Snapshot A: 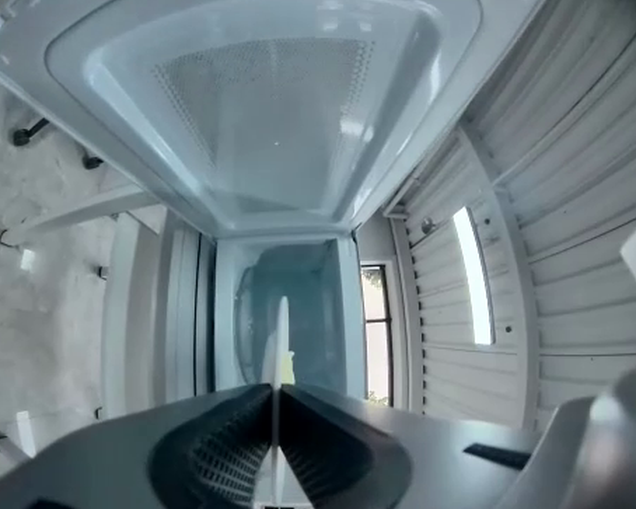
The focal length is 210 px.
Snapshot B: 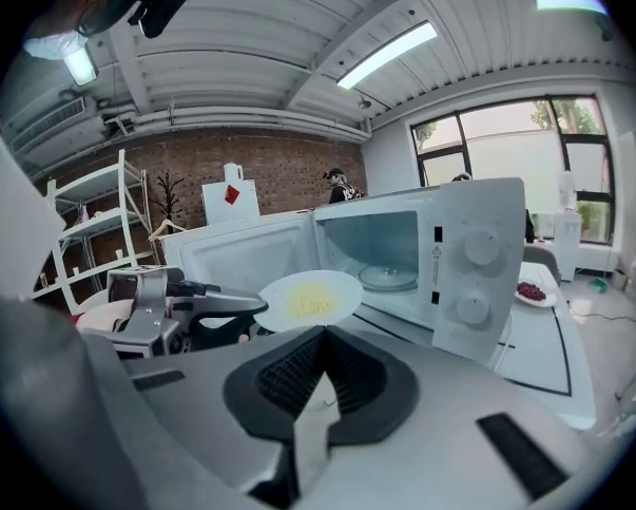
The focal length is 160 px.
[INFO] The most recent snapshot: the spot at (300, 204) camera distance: 2416 mm
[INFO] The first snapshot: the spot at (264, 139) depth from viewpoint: 139 mm
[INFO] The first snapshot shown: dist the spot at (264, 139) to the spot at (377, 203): 150 mm
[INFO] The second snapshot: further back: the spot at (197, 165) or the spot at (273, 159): the spot at (273, 159)
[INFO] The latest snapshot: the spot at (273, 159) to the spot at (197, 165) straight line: 1050 mm
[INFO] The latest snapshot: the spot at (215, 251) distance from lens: 273 mm
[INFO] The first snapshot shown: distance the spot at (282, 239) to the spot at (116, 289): 331 mm
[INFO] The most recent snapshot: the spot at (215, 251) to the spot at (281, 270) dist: 156 mm
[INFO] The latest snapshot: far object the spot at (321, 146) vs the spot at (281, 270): the spot at (321, 146)
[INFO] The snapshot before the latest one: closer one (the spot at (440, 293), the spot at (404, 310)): the spot at (440, 293)
